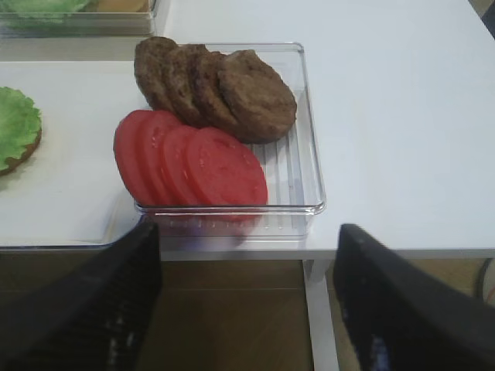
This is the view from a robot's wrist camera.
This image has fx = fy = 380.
**Question:** In a top-bottom mirrored copy of this photo, which side shows the ruffled green lettuce round near (x=19, y=115), left or right?
**Answer:** left

**Question:** Taking x as the pixel column, increasing rightward, which object would argmin over x return: the red tomato slice near (x=226, y=171) or the ruffled green lettuce round near (x=19, y=115)?
**Answer:** the ruffled green lettuce round

